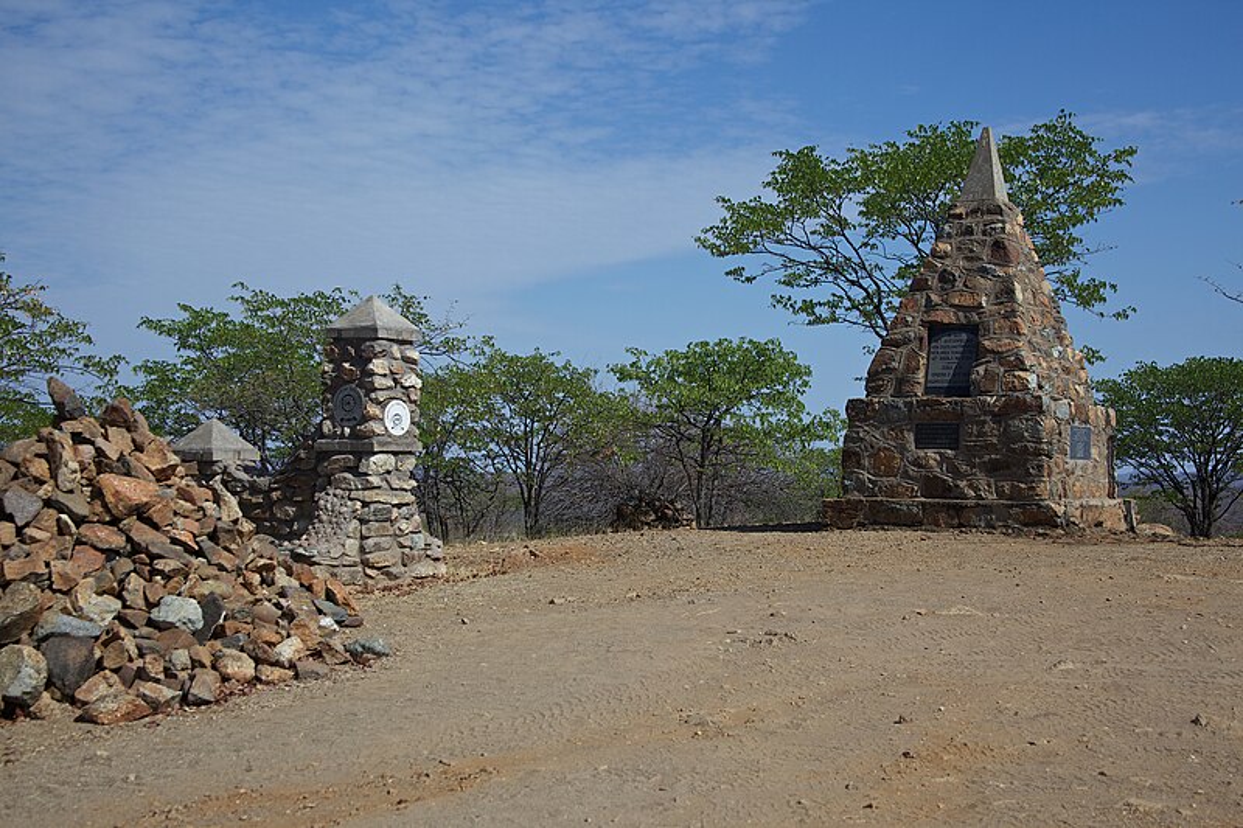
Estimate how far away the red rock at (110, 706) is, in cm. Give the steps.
Opposite edges: (77, 720), (149, 705)
True size ~ 39.4 cm
Size in pixels = sqrt((149 - 77)**2 + (720 - 705)**2) = 74 px
Focal length ~ 1140 px
Depth = focal length * true size / size in pixels = 1140 * 39.4 / 74 = 607.0 cm
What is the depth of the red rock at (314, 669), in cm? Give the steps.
Opposite edges: (294, 669), (329, 669)
True size ~ 21.1 cm
Size in pixels = 329 - 294 = 35 px
Depth = focal length * true size / size in pixels = 1140 * 21.1 / 35 = 687.3 cm
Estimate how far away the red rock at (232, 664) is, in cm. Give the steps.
Opposite edges: (214, 666), (255, 666)
True size ~ 24.5 cm
Size in pixels = 255 - 214 = 41 px
Depth = focal length * true size / size in pixels = 1140 * 24.5 / 41 = 681.2 cm
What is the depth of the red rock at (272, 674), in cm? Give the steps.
Opposite edges: (255, 673), (293, 675)
True size ~ 22.9 cm
Size in pixels = sqrt((293 - 255)**2 + (675 - 673)**2) = 38 px
Depth = focal length * true size / size in pixels = 1140 * 22.9 / 38 = 687.0 cm
